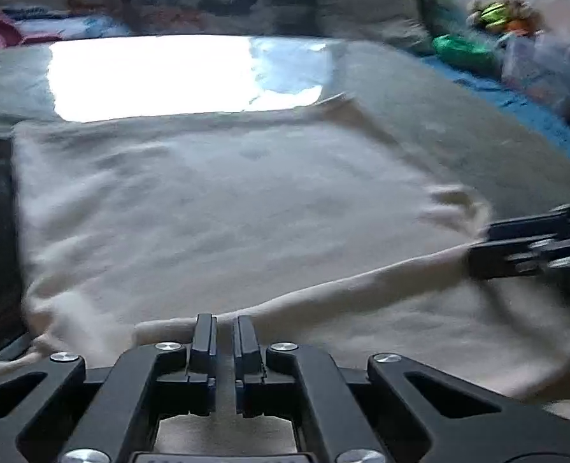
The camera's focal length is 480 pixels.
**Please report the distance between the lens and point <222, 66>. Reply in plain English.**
Looks like 475 mm.

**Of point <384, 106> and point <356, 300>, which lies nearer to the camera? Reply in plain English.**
Going with point <356, 300>.

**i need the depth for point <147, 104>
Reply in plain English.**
369 mm.

